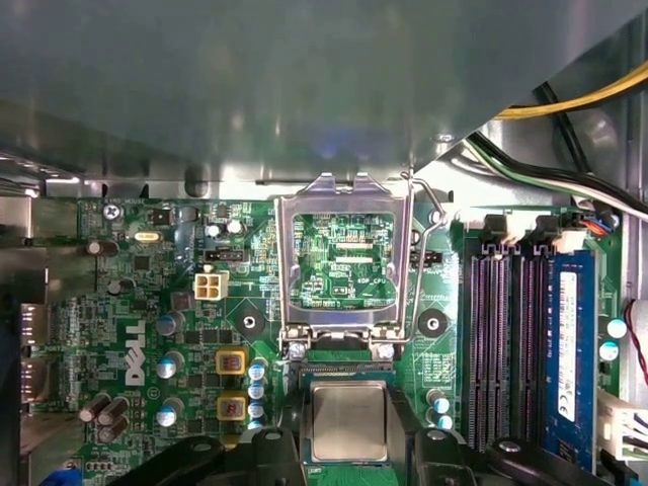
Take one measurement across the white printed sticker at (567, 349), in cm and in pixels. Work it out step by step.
Real size ~ 5.4 cm
Edge pixels: (566, 418), (569, 271)
Size in pixels = sqrt((569 - 566)**2 + (418 - 271)**2) = 147 px
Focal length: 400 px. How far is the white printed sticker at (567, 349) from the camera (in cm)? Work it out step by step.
Distance from the camera = focal length * real size / size in pixels = 400 * 5.4 / 147 = 14.7 cm
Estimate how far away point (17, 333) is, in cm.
11.0
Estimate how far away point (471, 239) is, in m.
0.17
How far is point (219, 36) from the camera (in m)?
0.05
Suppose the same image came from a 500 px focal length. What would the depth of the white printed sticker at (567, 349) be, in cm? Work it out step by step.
Distance from the camera = focal length * real size / size in pixels = 500 * 5.4 / 147 = 18.4 cm
